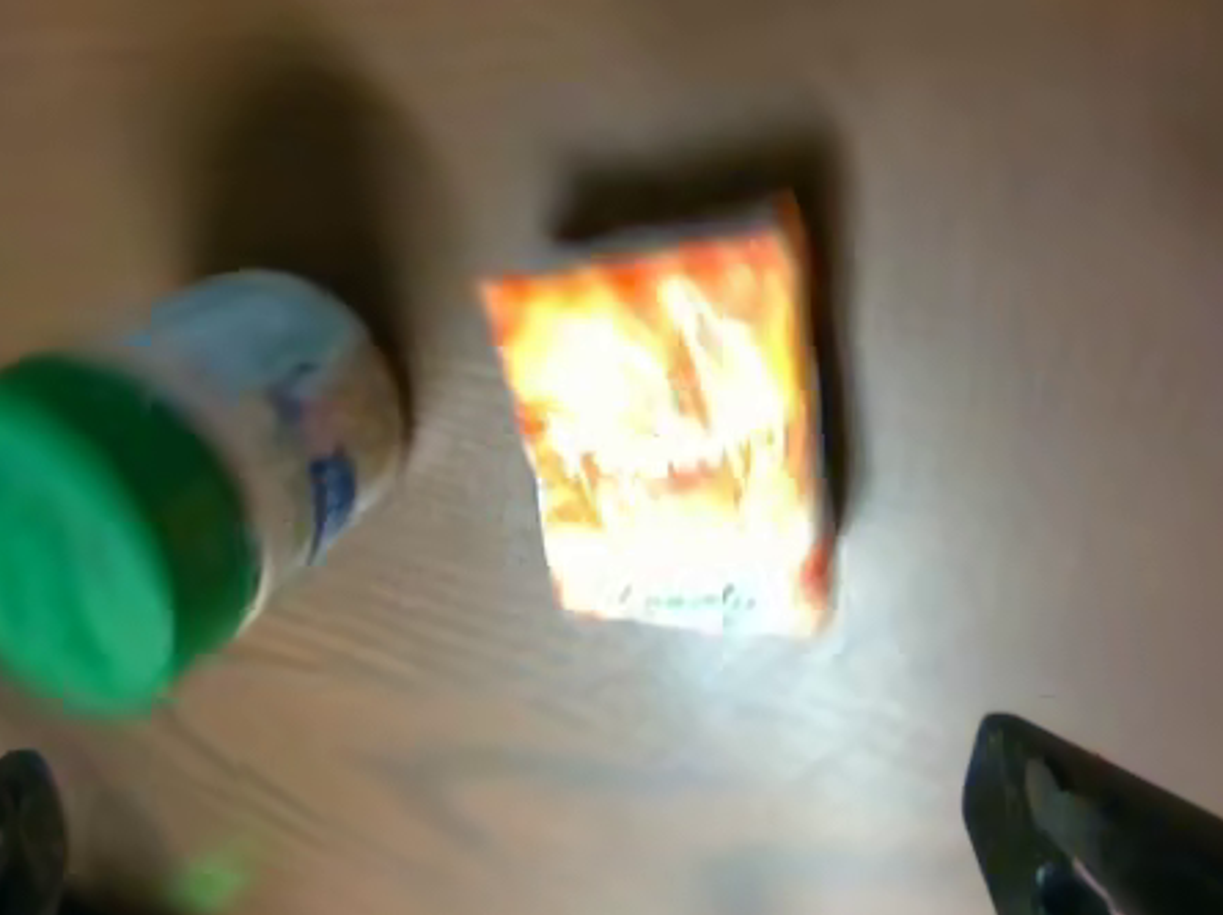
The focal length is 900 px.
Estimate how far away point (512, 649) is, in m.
0.234
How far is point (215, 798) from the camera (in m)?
0.334
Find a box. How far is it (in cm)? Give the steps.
Location: (682, 432)
Opposite edges: (536, 481), (819, 412)
Size in pixels = sqrt((819 - 536)^2 + (481 - 412)^2) = 291 px
Actual size ≈ 5.2 cm
Distance = focal length * actual size / size in pixels = 900 * 5.2 / 291 = 16.1 cm
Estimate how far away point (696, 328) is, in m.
0.143
